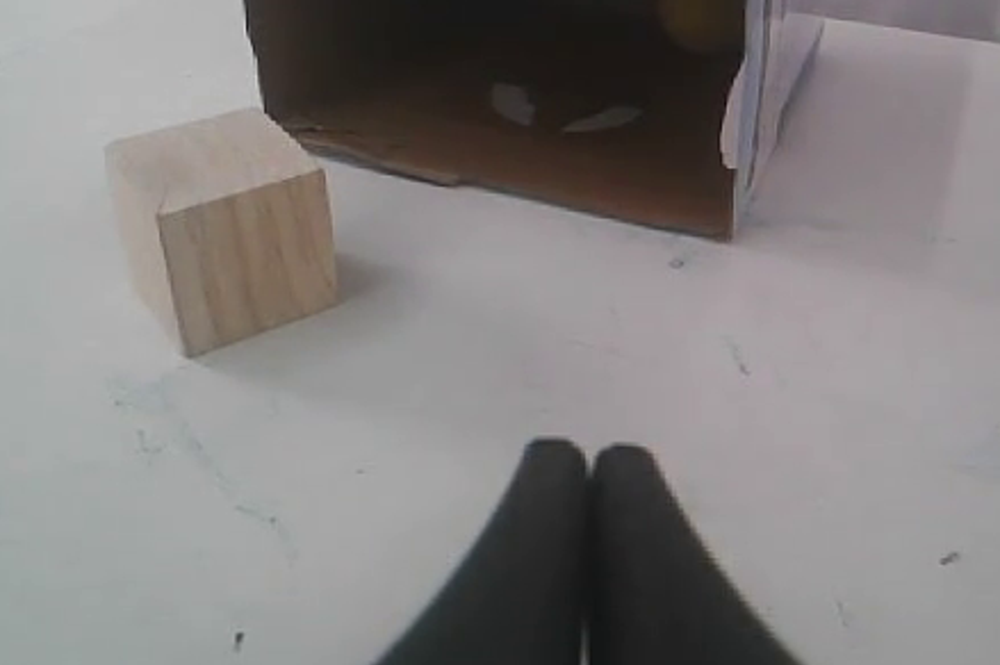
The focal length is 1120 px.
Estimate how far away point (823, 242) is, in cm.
48.7
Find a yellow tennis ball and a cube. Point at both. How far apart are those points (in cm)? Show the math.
Yellow tennis ball: at (695, 26), depth ≈ 65.7 cm
Cube: at (219, 199), depth ≈ 38.2 cm
Difference across the image ≈ 21.7 cm
Depth difference = 65.7 - 38.2 = 27.5 cm
Total distance = sqrt(difference across the image^2 + depth difference^2) = sqrt(21.7^2 + 27.5^2) = 35.0 cm
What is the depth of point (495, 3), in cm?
69.2
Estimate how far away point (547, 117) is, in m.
0.570
